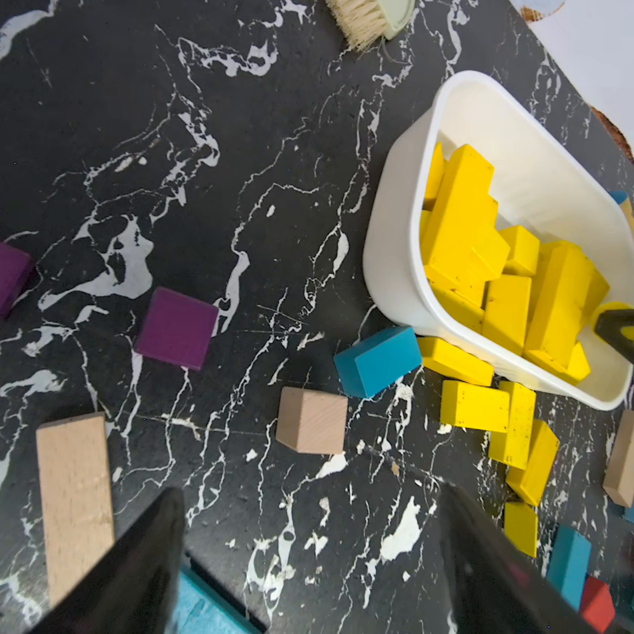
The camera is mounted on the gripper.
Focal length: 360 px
1. Turning the photo upside down by flipping it top to bottom, on which side would the white bin located at (551, 198) appear, right or left?
right
2. Which edge of the photo, left or right, is the yellow building block located at (475, 407) nearer to?
right
3. If you push the teal block located at (385, 357) sideways from its left side, as seen from the camera, does it move away from the gripper or toward the gripper?
away from the gripper
4. To centre the yellow building block located at (475, 407) by trimming the frame, which side should I trim, left or right?
left
